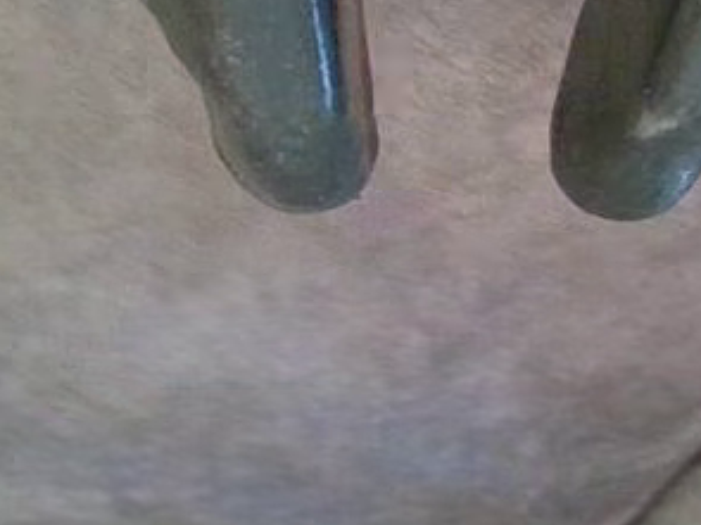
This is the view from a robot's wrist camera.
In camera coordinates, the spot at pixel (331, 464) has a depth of 48.8 centimeters.
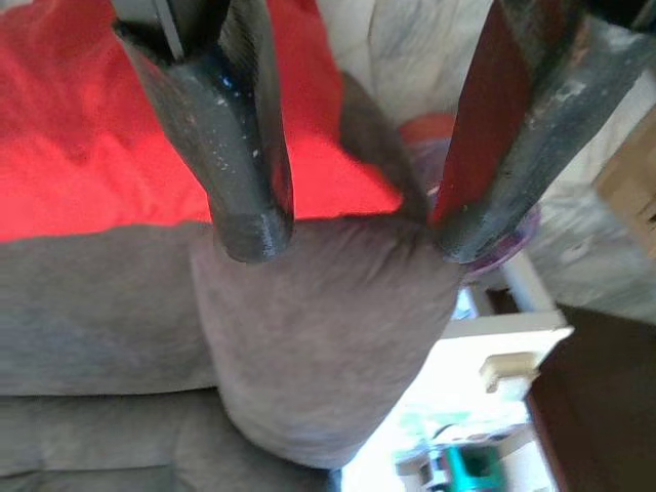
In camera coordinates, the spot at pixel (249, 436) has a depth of 72.7 centimeters.
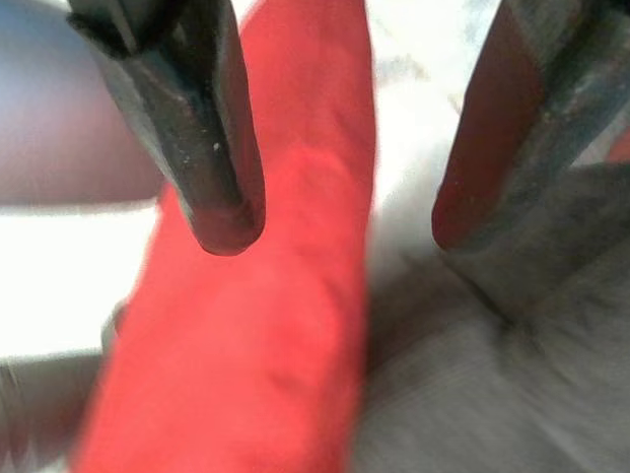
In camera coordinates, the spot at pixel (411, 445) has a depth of 36.2 centimeters.
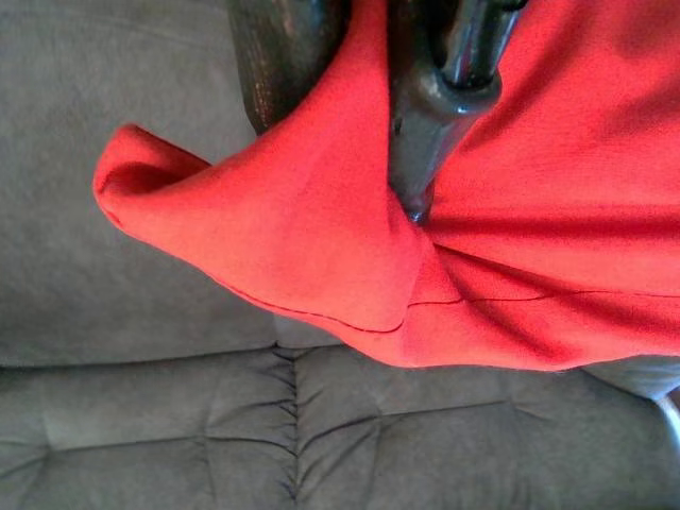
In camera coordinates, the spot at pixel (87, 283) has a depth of 50.6 centimeters.
